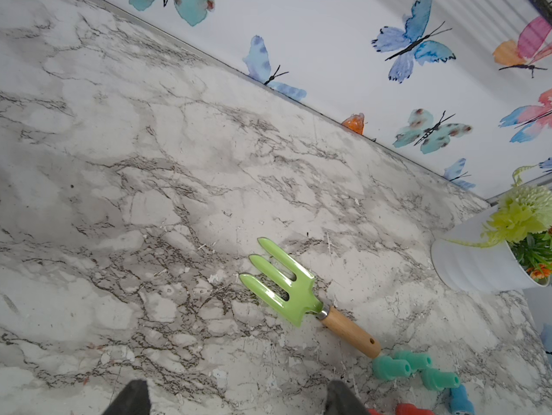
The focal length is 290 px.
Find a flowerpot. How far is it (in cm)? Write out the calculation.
Position in the image: (470, 268)
Endpoints: (452, 288), (510, 249)
Apparent size = √((510 - 452)² + (288 - 249)²) = 70 px
Actual size ≈ 11.1 cm
Distance = focal length · actual size / apparent size = 290 · 11.1 / 70 = 46.0 cm
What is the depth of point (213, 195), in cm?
35.1
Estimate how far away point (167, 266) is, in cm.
29.4
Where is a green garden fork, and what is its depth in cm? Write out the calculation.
Position in the image: (303, 303)
Endpoints: (249, 256), (374, 357)
Apparent size = √((374 - 249)² + (357 - 256)²) = 161 px
Actual size ≈ 19.0 cm
Distance = focal length · actual size / apparent size = 290 · 19.0 / 161 = 34.2 cm
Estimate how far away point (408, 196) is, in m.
0.565
